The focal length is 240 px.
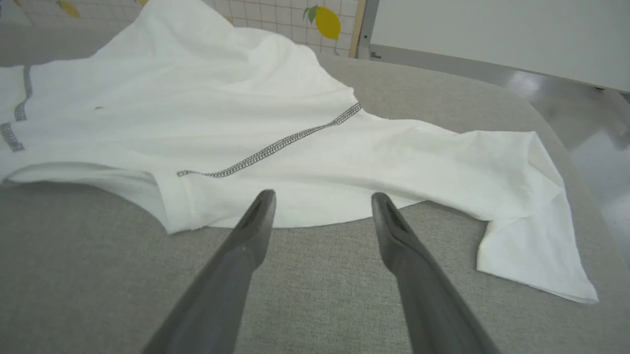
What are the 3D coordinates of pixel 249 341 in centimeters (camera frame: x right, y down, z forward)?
(-3.9, 9.9, 14.2)

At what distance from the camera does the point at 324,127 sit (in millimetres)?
240

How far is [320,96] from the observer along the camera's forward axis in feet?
0.82

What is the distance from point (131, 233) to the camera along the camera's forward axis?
0.556 feet

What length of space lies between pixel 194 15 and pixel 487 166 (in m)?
0.37

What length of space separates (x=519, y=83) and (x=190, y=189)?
4.217 feet

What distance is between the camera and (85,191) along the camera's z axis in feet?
0.60

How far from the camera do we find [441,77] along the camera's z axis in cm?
35.3

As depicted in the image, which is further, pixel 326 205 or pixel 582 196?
pixel 582 196

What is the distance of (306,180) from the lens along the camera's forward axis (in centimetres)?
20.8

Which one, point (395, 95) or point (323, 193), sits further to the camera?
point (395, 95)

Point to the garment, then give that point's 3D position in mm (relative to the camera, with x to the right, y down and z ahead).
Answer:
(276, 123), at (-38, -52, 241)

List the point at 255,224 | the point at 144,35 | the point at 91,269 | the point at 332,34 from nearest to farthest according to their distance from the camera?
the point at 255,224, the point at 91,269, the point at 144,35, the point at 332,34

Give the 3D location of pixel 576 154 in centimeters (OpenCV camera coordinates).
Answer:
(89.6, -7.5, 78.6)

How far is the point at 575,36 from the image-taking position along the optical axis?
78.4 centimetres

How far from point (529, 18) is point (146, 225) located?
3.882 feet

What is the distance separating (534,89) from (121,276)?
4.591 ft

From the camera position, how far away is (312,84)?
27.0cm
